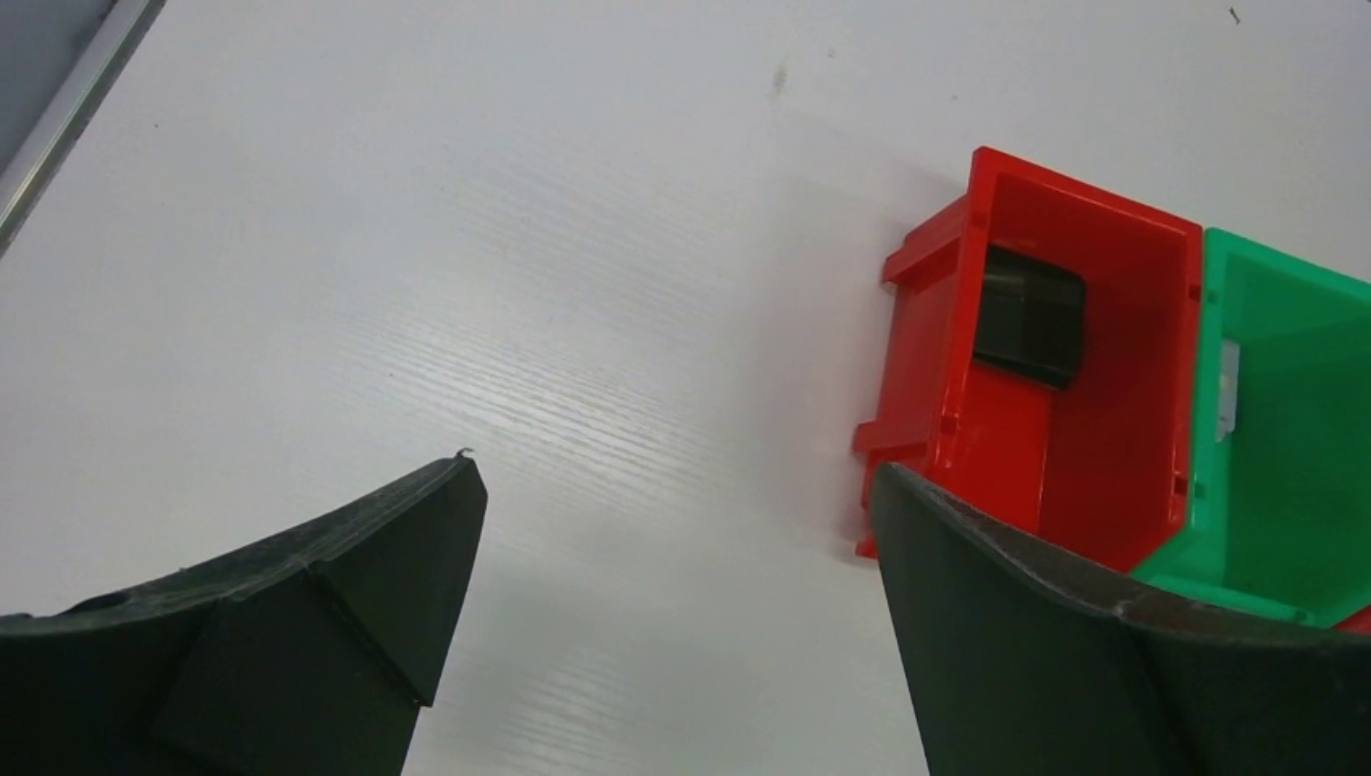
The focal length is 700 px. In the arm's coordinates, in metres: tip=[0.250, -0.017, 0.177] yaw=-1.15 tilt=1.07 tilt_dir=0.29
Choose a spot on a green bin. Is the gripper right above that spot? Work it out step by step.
Green bin: pixel (1268, 553)
Where the gripper would land: (604, 495)
Error right in the image ≈ 0.343 m
Error up in the image ≈ -0.029 m
Image right, in the arm's axes = (cos(yaw), sin(yaw)) = (cos(-1.15), sin(-1.15)) = (0.408, -0.913)
Image up, in the arm's axes = (-sin(yaw), cos(yaw)) = (0.913, 0.408)
Move = error right × image right + error up × image up = 0.343 × (0.408, -0.913) + (-0.029) × (0.913, 0.408) = (0.113, -0.325) m
Target = tip + move = (0.250, -0.017) + (0.113, -0.325) = (0.363, -0.342) m
Distance to move = √(0.113² + (-0.325)²) = 0.344 m
Lined up (within 0.02 m)? 0.344 ≥ 0.02, so no
